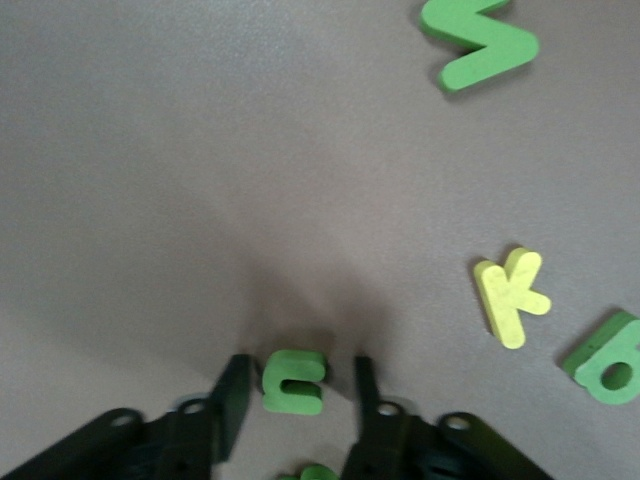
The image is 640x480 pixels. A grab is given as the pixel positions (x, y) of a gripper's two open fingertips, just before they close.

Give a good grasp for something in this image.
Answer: [[454, 314], [570, 276]]

